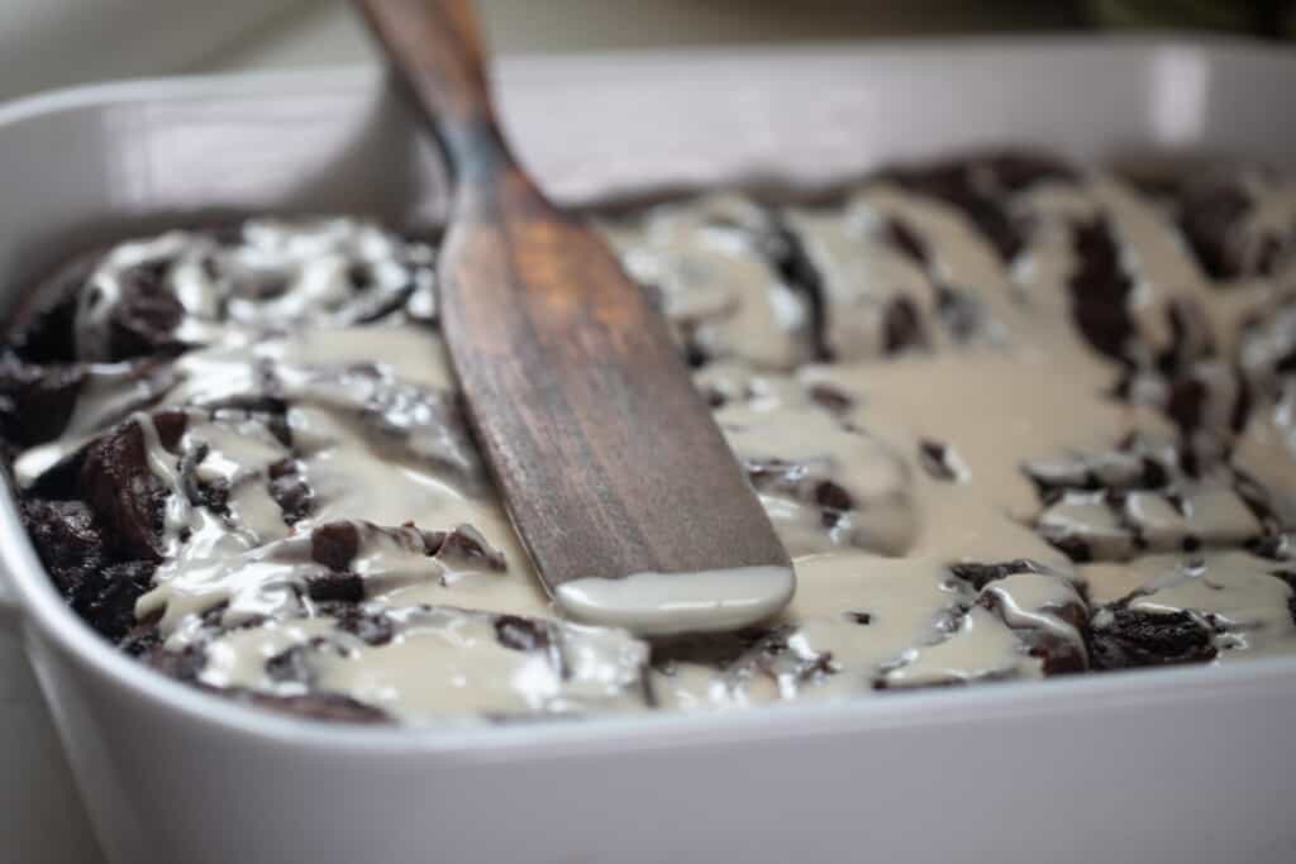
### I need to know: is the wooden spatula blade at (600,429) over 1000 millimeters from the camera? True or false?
False.

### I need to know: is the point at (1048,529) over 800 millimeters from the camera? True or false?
False.

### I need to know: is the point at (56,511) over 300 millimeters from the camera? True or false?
True.

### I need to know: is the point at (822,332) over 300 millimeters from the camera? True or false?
True.

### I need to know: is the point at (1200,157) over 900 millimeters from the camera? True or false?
False.

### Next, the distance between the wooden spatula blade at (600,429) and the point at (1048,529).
9.8 centimeters.

